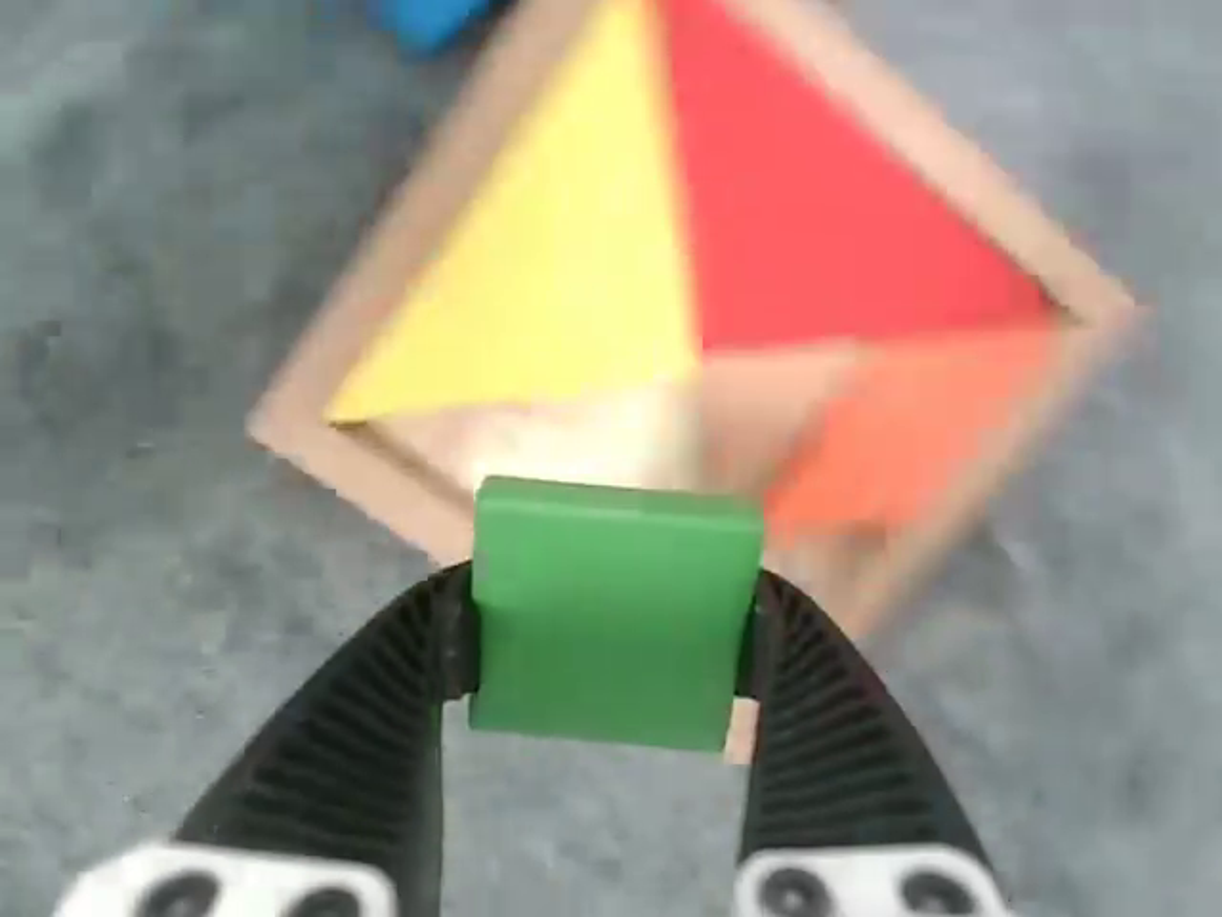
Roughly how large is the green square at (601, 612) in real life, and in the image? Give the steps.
Physical span ≈ 3.6 cm
Edge pixels: (475, 601), (743, 626)
Apparent span = √((743 − 475)² + (626 − 601)²) = 269 px
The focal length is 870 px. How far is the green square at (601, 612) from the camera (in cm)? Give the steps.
Distance = focal length × physical span / apparent span = 870 × 3.6 / 269 = 11.6 cm
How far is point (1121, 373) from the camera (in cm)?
18.2
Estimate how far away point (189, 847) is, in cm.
7.6
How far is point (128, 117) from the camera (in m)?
0.155
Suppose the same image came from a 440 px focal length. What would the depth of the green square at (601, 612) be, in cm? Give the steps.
Distance = focal length × physical span / apparent span = 440 × 3.6 / 269 = 5.9 cm
